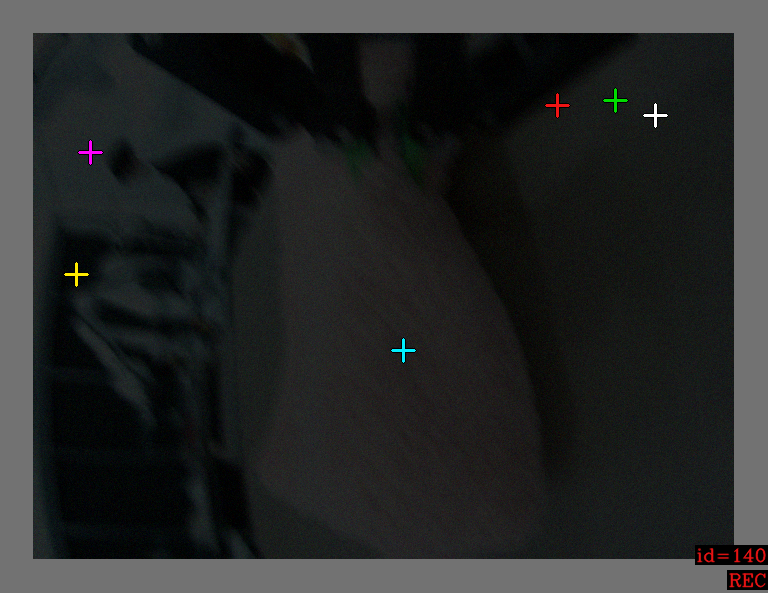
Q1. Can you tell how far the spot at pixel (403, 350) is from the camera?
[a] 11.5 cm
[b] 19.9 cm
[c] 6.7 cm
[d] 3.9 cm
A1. [a] 11.5 cm

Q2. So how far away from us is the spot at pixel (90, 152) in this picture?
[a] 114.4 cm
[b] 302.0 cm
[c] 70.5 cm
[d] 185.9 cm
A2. [b] 302.0 cm

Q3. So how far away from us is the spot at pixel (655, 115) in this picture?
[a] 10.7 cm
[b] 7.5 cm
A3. [a] 10.7 cm

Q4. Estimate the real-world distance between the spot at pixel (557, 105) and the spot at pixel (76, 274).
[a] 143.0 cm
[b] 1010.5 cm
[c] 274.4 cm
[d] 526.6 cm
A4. [d] 526.6 cm

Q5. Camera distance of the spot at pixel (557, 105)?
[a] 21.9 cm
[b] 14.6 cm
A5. [b] 14.6 cm

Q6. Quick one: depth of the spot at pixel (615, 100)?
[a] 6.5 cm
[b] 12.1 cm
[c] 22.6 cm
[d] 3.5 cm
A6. [b] 12.1 cm

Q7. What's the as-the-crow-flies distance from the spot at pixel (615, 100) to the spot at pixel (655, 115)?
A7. 1.9 cm

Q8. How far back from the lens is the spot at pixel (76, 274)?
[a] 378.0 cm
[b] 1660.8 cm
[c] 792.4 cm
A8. [a] 378.0 cm

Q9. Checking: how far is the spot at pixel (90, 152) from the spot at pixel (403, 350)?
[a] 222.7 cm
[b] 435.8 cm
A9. [b] 435.8 cm

